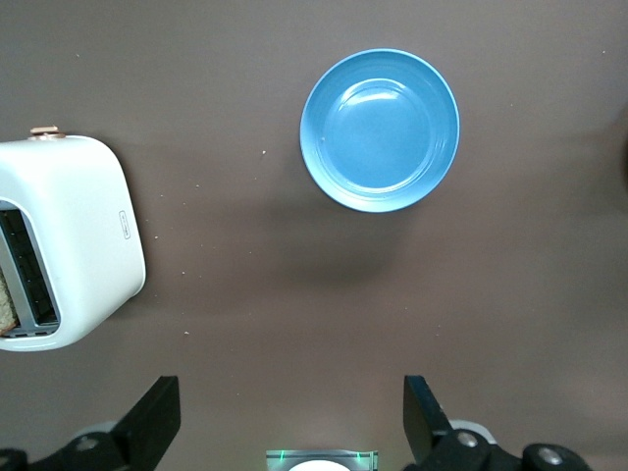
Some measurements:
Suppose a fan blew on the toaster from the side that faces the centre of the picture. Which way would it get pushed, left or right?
left

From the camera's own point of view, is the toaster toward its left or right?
left

